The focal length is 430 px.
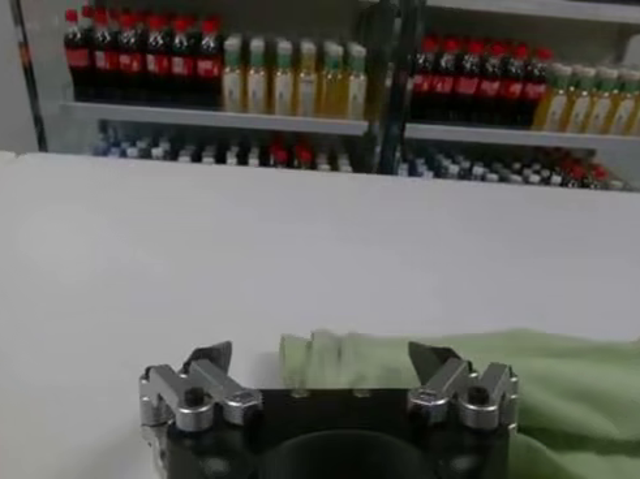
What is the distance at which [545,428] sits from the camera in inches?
10.65

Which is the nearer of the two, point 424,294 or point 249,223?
point 424,294

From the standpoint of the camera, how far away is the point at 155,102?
1214 millimetres

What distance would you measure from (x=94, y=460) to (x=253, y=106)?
3.802 feet

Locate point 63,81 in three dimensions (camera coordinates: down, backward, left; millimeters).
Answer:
(-456, -1192, 740)

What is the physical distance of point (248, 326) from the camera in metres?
0.321

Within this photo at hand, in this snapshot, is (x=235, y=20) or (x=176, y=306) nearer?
(x=176, y=306)

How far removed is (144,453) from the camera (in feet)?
0.738

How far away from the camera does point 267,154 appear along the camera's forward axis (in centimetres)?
142.2

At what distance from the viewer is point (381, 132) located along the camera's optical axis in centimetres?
123.4

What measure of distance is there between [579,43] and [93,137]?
1.771 m

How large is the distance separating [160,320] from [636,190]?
1666 mm

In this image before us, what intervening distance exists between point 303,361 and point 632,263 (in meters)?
0.396

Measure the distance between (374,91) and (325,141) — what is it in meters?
0.329

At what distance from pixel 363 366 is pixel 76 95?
1.265m

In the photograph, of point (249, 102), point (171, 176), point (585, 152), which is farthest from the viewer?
point (585, 152)

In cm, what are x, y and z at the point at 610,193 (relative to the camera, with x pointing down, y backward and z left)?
(-6.8, -65.0, -43.0)

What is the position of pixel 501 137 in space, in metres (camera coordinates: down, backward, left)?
(-0.315, -1.343, -0.557)

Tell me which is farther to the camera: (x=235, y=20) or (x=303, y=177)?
(x=235, y=20)

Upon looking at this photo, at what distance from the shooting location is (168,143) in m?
1.338

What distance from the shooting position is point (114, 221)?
43.5 centimetres

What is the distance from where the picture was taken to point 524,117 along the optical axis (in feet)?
4.524

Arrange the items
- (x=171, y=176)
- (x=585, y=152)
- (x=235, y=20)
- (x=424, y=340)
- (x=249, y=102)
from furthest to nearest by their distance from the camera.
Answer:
(x=585, y=152)
(x=235, y=20)
(x=249, y=102)
(x=171, y=176)
(x=424, y=340)
